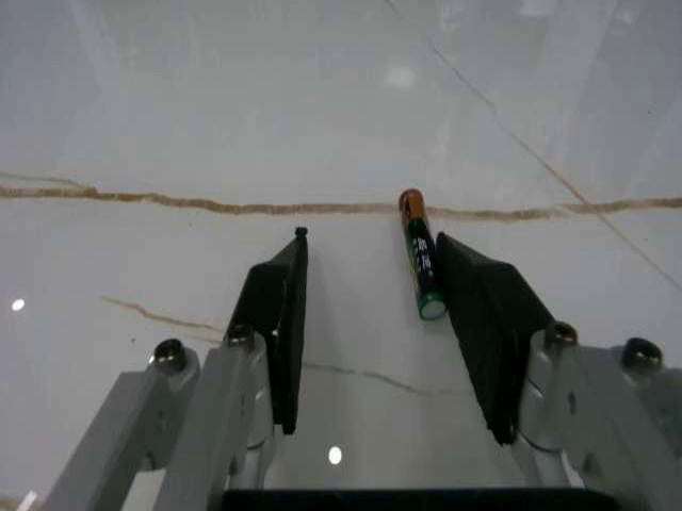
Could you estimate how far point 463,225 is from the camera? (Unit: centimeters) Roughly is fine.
About 14 cm.

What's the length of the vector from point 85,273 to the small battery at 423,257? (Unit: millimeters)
About 126 mm.

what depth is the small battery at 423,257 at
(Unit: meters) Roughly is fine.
About 0.12 m.

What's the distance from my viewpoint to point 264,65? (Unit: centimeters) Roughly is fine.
About 22 cm.

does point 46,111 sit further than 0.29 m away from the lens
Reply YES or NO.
NO.

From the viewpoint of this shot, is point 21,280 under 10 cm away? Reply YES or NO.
NO.

